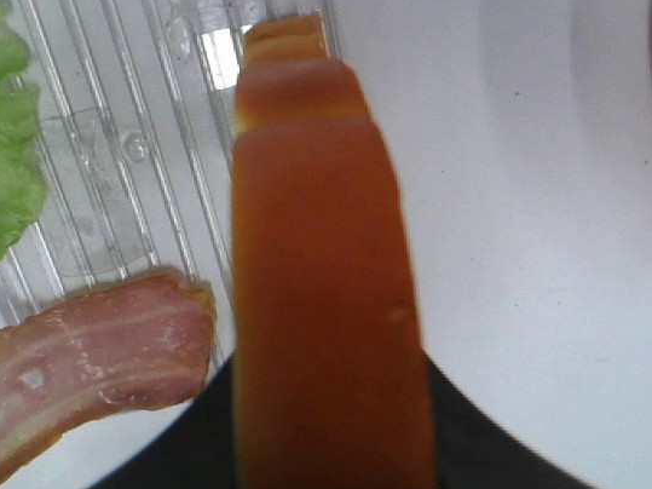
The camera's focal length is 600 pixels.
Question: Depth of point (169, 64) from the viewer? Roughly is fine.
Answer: 0.18 m

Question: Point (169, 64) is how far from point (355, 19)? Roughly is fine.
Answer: 0.06 m

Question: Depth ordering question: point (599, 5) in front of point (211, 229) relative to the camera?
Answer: yes

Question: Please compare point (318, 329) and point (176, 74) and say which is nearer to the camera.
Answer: point (318, 329)

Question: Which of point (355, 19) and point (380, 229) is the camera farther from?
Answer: point (355, 19)

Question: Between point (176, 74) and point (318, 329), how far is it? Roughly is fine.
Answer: 0.14 m

